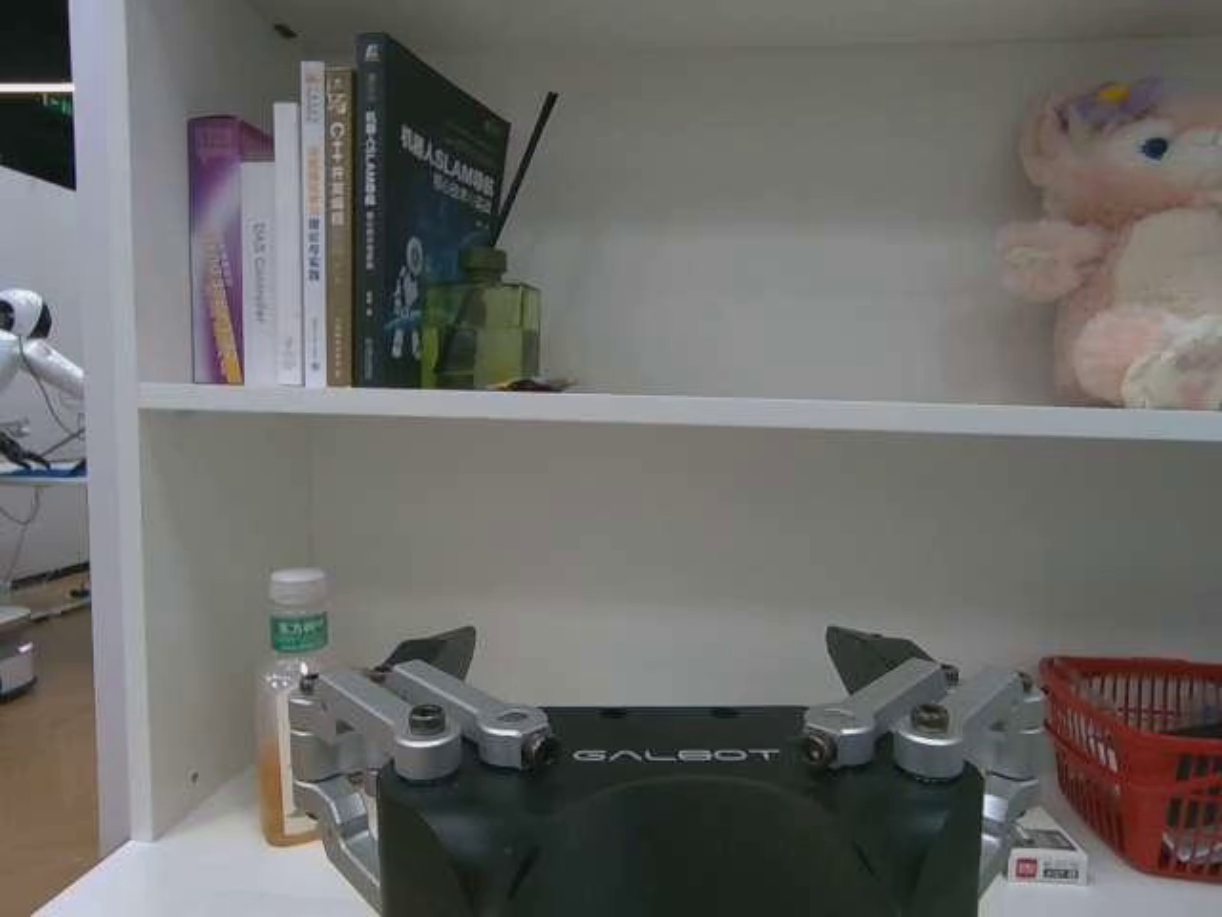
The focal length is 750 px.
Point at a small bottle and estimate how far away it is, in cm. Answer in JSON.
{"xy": [294, 591], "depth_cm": 55.9}
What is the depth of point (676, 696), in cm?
75.0
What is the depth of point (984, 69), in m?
0.663
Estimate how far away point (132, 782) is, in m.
0.558
